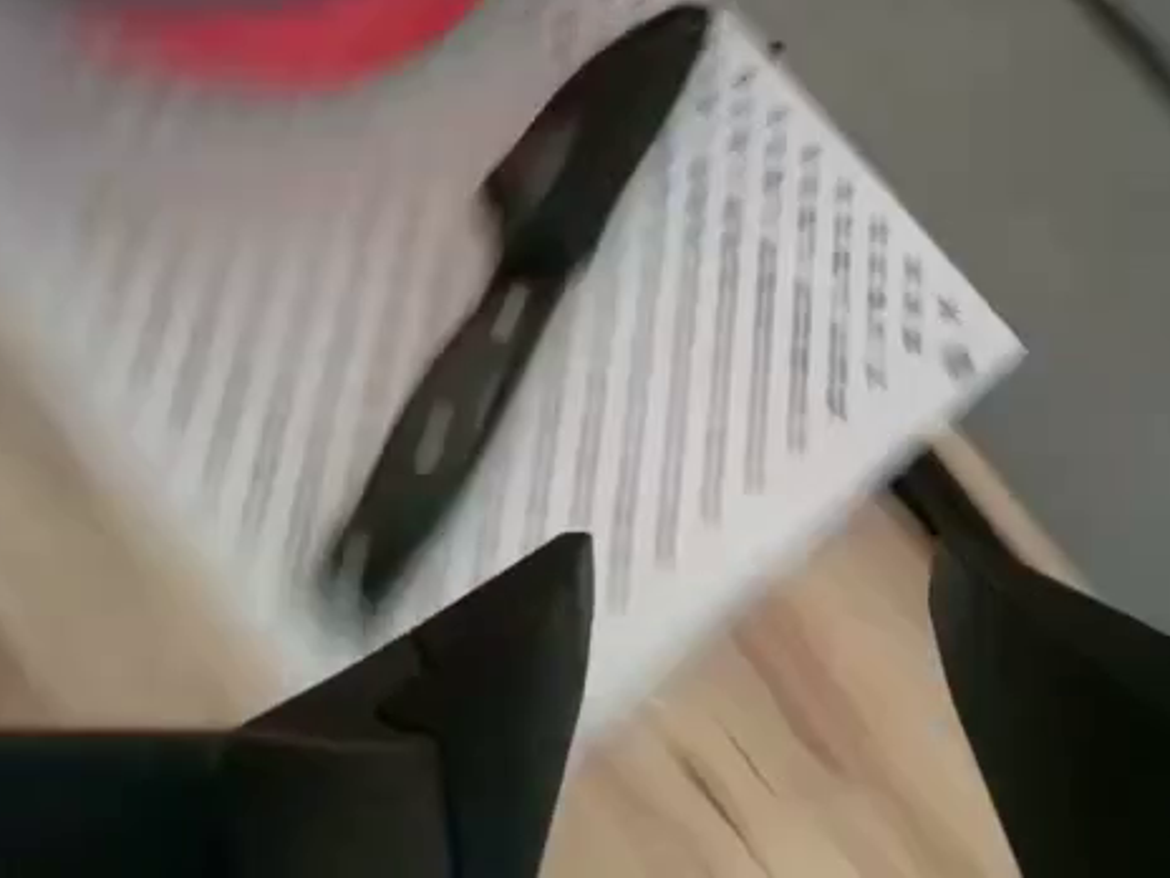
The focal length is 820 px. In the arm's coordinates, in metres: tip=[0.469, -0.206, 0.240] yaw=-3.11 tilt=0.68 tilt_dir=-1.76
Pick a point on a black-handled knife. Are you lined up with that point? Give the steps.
Black-handled knife: pixel (510, 324)
Going straight down, the gripper lands at: (653, 621)
Error right in the image ~ -0.041 m
Error up in the image ~ 0.072 m
Image right, in the arm's axes = (cos(yaw), sin(yaw)) = (cos(-3.11), sin(-3.11)) = (-1.000, -0.032)
Image up, in the arm's axes = (-sin(yaw), cos(yaw)) = (0.032, -1.000)
Move = error right * image right + error up * image up = -0.041 * (-1.000, -0.032) + 0.072 * (0.032, -1.000) = (0.043, -0.071) m
Goal = tip + move = (0.469, -0.206) + (0.043, -0.071) = (0.512, -0.277) m
Distance to move = sqrt(0.043**2 + (-0.071)**2) = 0.083 m
Lined up (within 0.02 m)? 0.083 >= 0.02, so no
